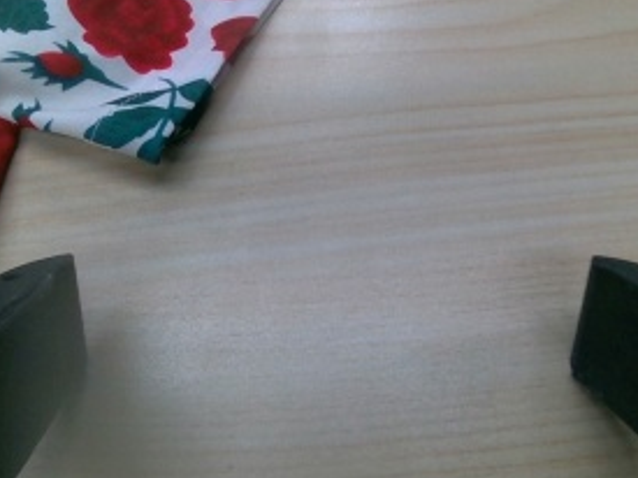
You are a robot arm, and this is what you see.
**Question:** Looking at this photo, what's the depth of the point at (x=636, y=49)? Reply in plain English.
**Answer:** The depth is 14.1cm.

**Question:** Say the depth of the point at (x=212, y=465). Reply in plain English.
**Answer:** 8.6cm or so.

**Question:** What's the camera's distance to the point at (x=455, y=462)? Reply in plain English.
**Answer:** Its depth is about 8.9cm.

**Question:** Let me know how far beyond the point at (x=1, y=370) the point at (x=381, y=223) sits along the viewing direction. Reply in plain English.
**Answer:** Around 5.1cm deeper.

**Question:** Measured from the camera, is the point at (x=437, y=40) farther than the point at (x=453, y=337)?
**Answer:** yes

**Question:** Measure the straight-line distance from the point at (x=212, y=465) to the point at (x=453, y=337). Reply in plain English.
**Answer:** 5.1cm or so.

